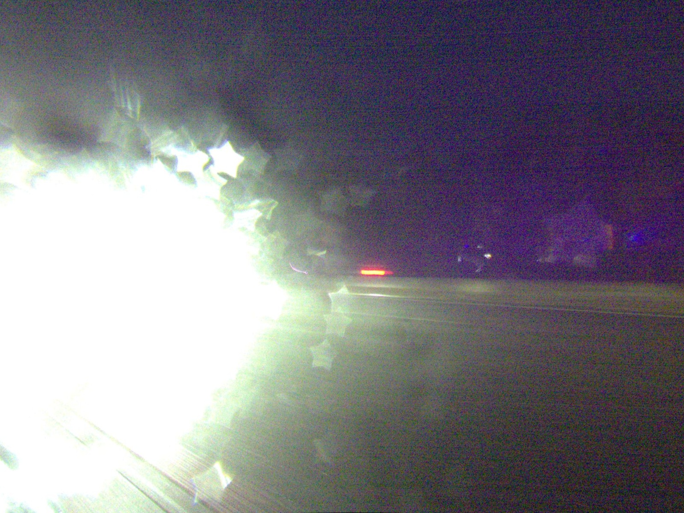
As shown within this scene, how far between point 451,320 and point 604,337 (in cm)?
338

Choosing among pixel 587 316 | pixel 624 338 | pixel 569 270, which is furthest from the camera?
pixel 569 270

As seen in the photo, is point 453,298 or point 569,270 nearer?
point 569,270

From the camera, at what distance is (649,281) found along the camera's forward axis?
1359cm

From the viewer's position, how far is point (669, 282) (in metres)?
13.2

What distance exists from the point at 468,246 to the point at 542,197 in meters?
16.1

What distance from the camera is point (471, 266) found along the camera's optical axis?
63.0 m

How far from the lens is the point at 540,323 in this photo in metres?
9.41

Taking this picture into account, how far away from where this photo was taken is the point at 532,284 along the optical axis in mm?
13373

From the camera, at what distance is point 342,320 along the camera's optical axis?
1083 cm

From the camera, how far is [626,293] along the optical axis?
38.0 ft

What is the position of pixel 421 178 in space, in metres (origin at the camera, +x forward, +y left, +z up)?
(63.39, -12.01, 11.43)

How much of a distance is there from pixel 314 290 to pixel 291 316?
26.9 feet

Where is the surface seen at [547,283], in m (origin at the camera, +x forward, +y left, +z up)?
(13.15, -6.44, -0.82)

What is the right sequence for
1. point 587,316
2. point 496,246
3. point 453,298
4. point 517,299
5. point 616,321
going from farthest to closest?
point 496,246 → point 453,298 → point 517,299 → point 587,316 → point 616,321

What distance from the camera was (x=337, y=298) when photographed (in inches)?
696

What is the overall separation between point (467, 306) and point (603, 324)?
4.65m

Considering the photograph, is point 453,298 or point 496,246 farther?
point 496,246

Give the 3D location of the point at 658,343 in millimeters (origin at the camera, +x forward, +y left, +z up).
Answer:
(7125, -5430, -1438)

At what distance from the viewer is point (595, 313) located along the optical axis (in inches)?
445

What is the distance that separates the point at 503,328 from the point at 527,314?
2.49 meters

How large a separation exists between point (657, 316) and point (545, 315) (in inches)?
104

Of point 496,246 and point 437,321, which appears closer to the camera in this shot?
point 437,321
